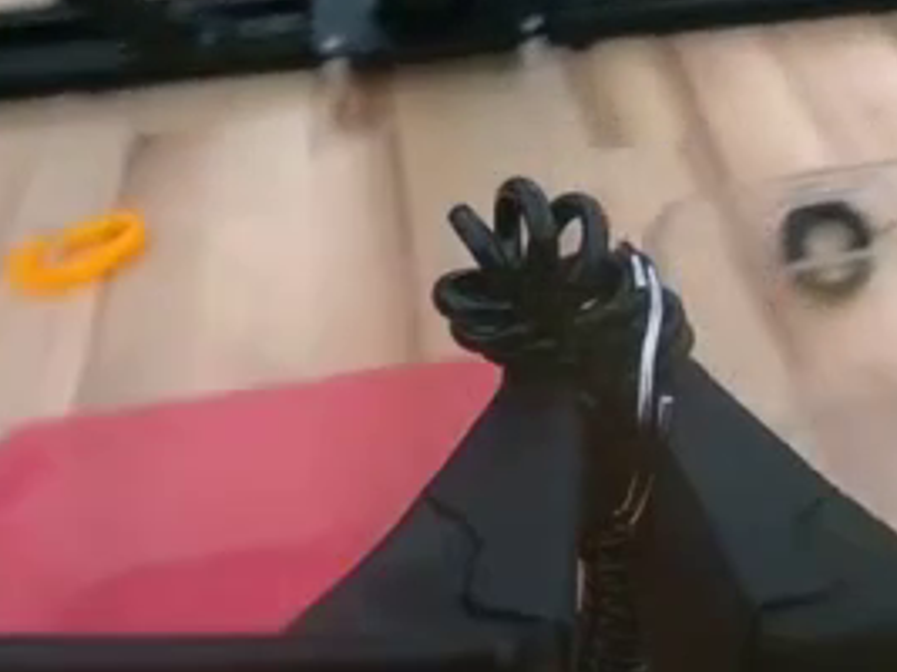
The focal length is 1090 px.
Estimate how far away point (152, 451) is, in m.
0.330
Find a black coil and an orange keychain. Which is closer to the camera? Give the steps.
Black coil: at (579, 317), depth ≈ 10.9 cm
Orange keychain: at (58, 263), depth ≈ 47.3 cm
Comparison: 10.9 < 47.3
Closer: black coil
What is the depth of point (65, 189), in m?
0.519
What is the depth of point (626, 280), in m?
0.112
